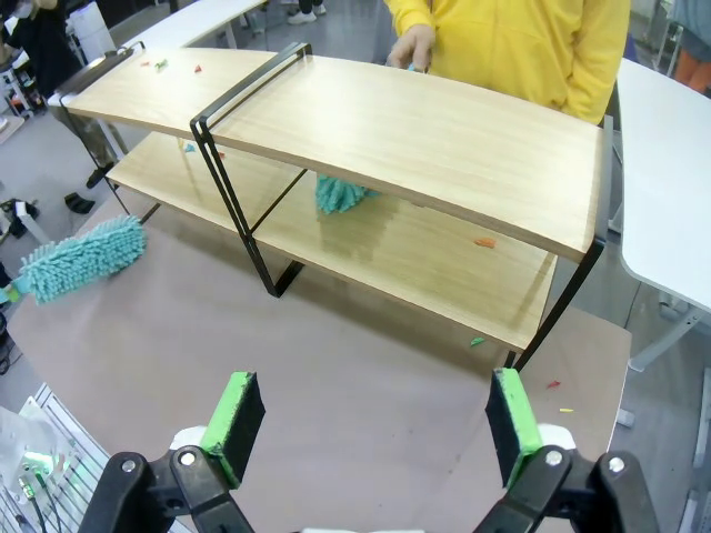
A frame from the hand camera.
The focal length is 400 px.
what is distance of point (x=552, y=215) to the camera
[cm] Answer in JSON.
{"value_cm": 37.6}
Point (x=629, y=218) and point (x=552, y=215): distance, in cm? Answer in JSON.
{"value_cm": 51.9}
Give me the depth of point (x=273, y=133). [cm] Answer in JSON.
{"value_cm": 51.5}
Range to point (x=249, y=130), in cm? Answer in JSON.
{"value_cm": 52.9}
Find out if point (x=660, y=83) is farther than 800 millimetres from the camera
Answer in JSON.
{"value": true}
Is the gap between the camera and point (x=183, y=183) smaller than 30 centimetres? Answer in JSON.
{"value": false}
